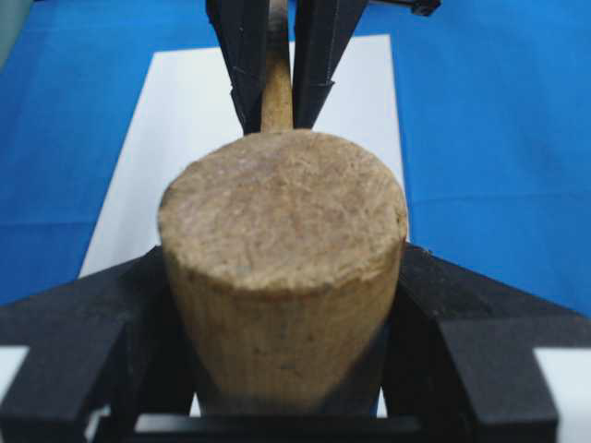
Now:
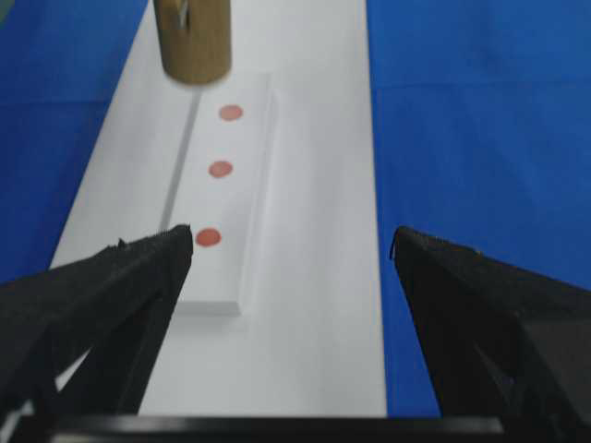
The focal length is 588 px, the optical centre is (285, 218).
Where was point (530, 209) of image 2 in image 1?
out of view
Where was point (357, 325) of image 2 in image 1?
out of view
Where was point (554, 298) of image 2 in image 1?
on the gripper
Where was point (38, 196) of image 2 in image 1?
hidden
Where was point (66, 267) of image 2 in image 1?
on the gripper
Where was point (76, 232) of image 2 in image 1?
hidden
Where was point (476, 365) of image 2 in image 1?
on the gripper
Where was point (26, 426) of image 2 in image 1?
on the gripper
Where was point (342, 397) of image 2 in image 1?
out of view
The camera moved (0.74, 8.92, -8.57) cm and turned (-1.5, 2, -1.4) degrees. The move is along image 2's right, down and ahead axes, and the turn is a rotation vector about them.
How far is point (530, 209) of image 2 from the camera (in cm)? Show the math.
In image 1: out of view, so can't triangulate
Estimated depth: about 40.8 cm
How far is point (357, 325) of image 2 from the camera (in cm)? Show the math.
In image 1: out of view, so can't triangulate
Estimated depth: about 35.6 cm
